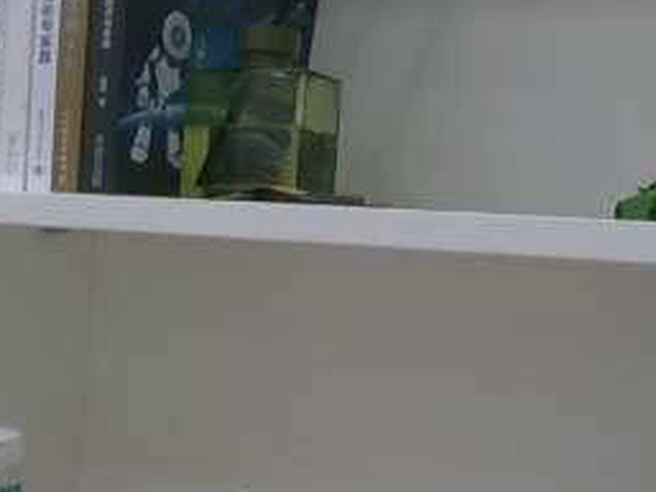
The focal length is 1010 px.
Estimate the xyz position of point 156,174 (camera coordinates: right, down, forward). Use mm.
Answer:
(-103, -43, 635)

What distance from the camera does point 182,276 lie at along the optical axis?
80.0 centimetres

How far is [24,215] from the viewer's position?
578mm

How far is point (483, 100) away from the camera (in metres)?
0.70

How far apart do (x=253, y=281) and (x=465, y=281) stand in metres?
0.17

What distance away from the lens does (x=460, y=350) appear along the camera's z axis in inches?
27.52

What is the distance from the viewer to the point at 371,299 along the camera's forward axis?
73.0 cm

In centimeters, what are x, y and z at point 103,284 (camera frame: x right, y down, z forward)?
(-17.9, 3.2, 83.3)

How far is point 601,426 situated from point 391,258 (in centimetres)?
19.0

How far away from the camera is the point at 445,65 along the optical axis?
2.342 ft

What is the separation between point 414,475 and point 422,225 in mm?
303

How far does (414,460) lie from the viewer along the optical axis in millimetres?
711

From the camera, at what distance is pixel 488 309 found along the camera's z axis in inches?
27.19

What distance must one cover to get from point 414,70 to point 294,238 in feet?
0.90

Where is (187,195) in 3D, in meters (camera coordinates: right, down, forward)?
(-0.087, -0.032, 0.653)

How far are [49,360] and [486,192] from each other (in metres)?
0.36

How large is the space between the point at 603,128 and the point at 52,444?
486mm

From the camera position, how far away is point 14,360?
2.512ft
